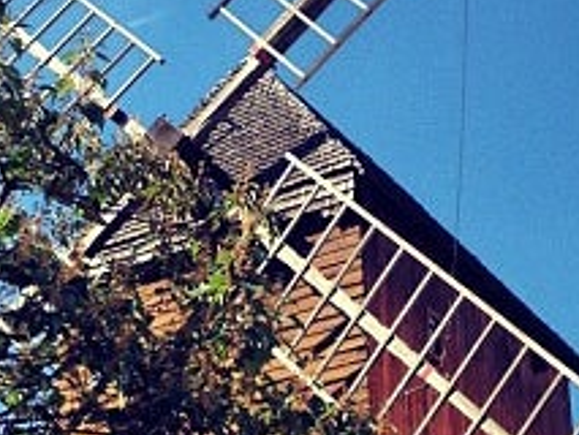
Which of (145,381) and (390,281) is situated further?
(390,281)

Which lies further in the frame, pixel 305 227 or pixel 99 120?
pixel 305 227

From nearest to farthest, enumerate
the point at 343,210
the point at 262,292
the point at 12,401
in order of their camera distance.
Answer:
1. the point at 12,401
2. the point at 262,292
3. the point at 343,210

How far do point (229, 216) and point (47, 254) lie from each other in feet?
6.91

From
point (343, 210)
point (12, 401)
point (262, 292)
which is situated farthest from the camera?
point (343, 210)

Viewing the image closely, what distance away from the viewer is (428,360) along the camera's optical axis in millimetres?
16501

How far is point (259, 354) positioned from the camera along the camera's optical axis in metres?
11.7

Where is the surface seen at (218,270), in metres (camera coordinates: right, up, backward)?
(-0.55, -0.41, -11.72)

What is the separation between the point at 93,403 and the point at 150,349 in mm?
579

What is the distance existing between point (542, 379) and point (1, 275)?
36.9 feet

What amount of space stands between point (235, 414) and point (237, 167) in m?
6.01

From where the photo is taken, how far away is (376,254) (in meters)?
16.8

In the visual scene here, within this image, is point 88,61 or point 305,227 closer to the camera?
point 88,61

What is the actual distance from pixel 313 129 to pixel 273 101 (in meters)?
0.91

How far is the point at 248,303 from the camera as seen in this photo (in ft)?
38.9

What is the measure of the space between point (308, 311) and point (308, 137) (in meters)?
1.99

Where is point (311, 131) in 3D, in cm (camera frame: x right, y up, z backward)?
(25, 97, -1709)

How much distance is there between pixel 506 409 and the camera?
18.8 metres

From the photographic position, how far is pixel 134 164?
12225 mm

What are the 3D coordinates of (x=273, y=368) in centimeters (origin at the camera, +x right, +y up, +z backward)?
(-18, -161, -1620)

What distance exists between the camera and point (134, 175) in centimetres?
1216

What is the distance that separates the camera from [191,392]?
11287 millimetres

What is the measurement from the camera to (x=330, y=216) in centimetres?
1661
